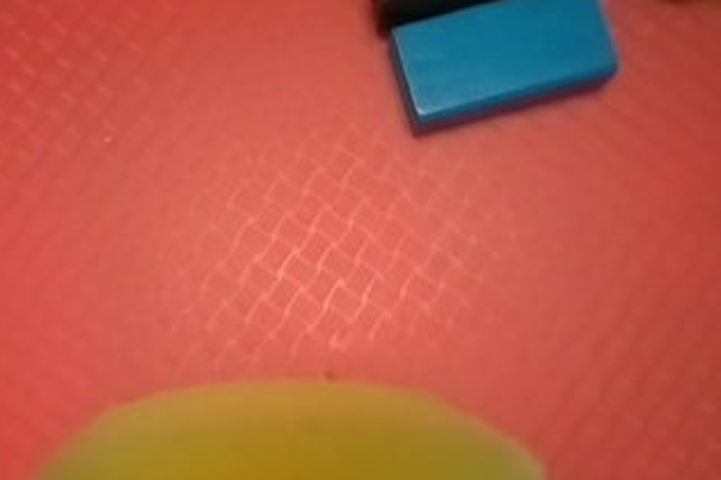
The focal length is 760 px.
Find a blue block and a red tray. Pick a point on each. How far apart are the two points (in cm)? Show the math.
Blue block: at (497, 56), depth ~ 21.7 cm
Red tray: at (90, 106), depth ~ 23.6 cm
Gap in the image plane ~ 12.4 cm
Depth gap = 23.6 - 21.7 = 1.9 cm
Total distance = sqrt(gap in the image plane**2 + depth gap**2) = sqrt(12.4**2 + 1.9**2) = 12.5 cm
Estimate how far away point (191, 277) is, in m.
0.232
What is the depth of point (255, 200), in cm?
23.3
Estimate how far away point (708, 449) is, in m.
0.224
